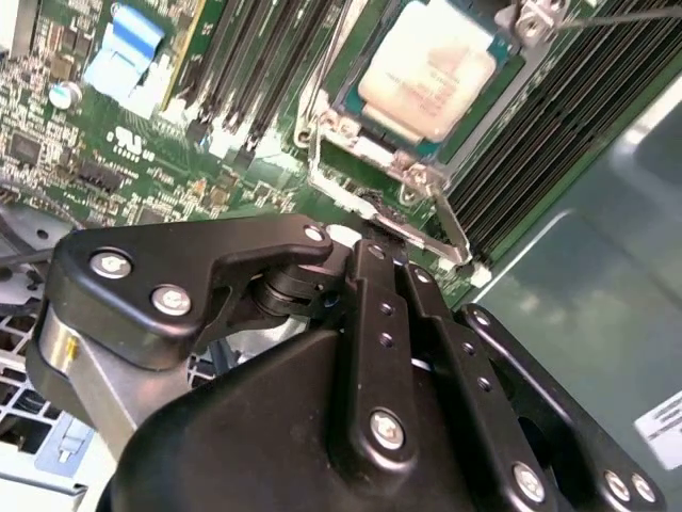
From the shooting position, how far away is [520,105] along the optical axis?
6.92 inches

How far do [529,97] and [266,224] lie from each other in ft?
0.426

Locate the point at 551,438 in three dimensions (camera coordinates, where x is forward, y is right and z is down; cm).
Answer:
(9.4, 4.8, 4.2)

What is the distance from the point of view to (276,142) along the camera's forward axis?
0.602 ft

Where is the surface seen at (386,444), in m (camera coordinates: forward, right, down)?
(0.060, 0.007, 0.027)

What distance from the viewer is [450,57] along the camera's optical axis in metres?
0.159

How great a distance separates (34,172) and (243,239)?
150 mm

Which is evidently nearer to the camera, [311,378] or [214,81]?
[311,378]

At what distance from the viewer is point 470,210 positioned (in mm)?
199

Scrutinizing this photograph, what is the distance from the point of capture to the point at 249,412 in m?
0.062

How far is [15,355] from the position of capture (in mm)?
206

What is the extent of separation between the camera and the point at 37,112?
0.174m

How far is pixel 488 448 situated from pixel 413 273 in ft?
0.219

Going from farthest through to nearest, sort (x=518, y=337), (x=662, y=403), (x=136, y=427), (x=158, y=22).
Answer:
(x=518, y=337)
(x=158, y=22)
(x=662, y=403)
(x=136, y=427)

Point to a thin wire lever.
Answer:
[624,18]

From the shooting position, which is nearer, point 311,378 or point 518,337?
point 311,378

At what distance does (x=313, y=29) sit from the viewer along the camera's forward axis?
158 millimetres

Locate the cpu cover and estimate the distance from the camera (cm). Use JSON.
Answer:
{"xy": [373, 204], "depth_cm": 16.2}

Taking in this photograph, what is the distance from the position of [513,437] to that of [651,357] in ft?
0.318
